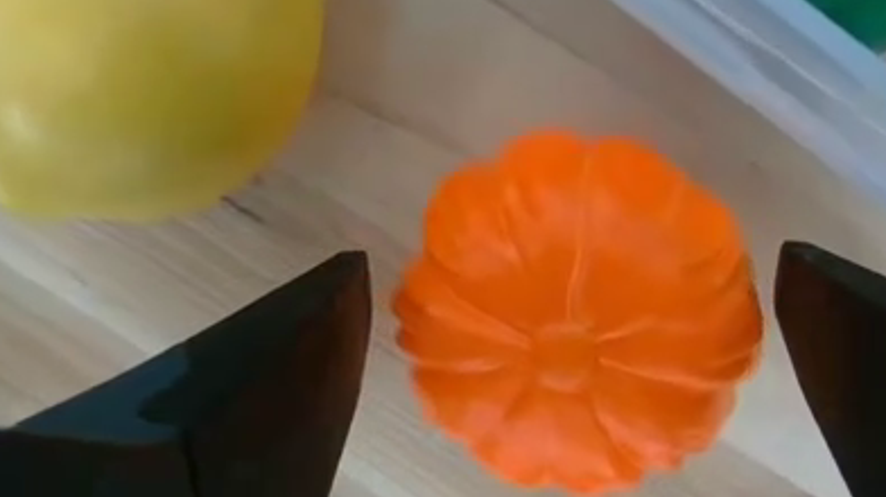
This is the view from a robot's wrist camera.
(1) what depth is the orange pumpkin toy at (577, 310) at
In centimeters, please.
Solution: 9.3 cm.
